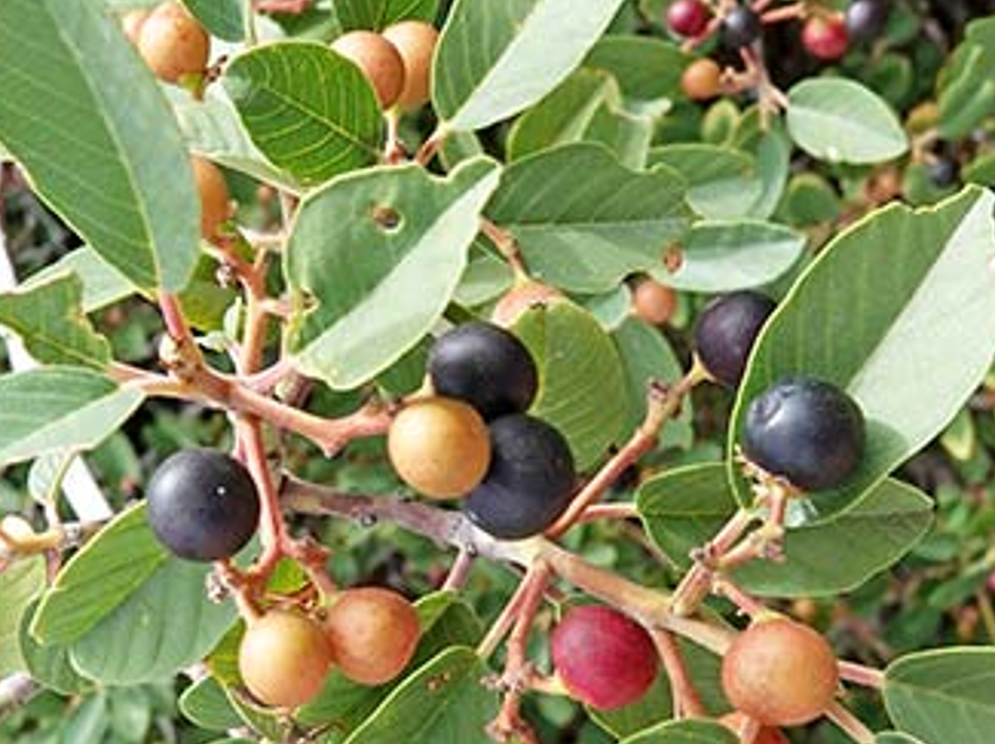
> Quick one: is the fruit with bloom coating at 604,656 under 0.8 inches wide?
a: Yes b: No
a: Yes
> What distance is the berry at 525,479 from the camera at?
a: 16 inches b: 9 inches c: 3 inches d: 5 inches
b: 9 inches
